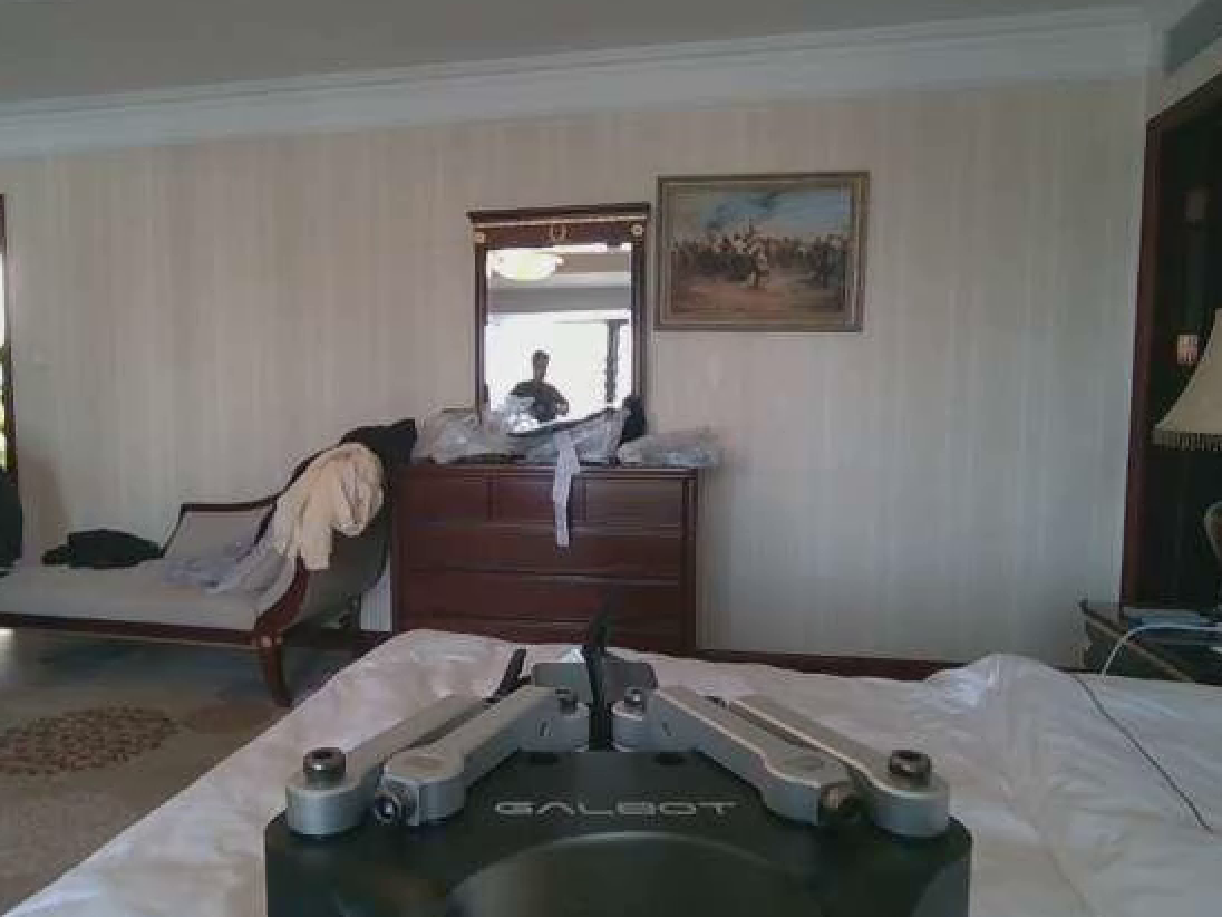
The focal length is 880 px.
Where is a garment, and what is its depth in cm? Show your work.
Position in the image: (337, 496)
Edges: (283, 552), (375, 455)
Span in pixels = √((375 − 283)² + (552 − 455)²) = 134 px
Physical span ≈ 48.0 cm
Depth = focal length × physical span / span in pixels = 880 × 48.0 / 134 = 315.2 cm
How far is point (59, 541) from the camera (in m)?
4.32
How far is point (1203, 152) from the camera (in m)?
2.98
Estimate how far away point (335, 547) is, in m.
3.23
